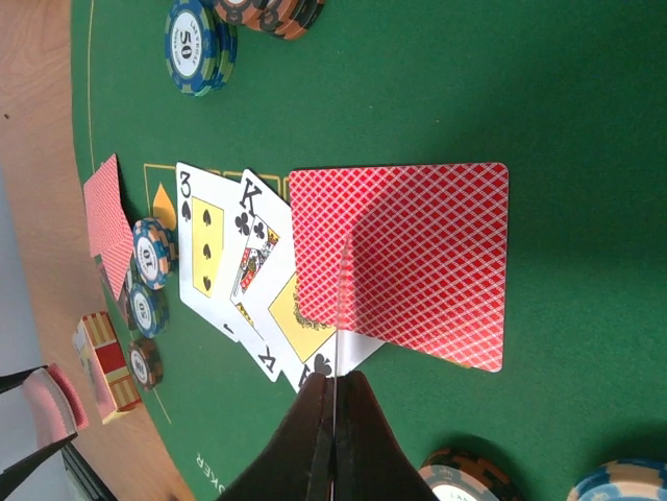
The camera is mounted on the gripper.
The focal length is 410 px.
Query: between the spot at (145, 447) and the spot at (315, 25) which is further from camera
Result: the spot at (145, 447)
Query: Is the camera closer to the spot at (295, 433) than to the spot at (84, 144)?
Result: yes
Query: Which would the camera see as farther away: the spot at (151, 330) or the spot at (81, 267)?
Result: the spot at (81, 267)
Query: Please report the distance between the lens and the spot at (178, 474).
Result: 0.333 m
Query: What's the straight distance from the spot at (81, 267) over to the spot at (151, 330)?
Result: 0.182 m
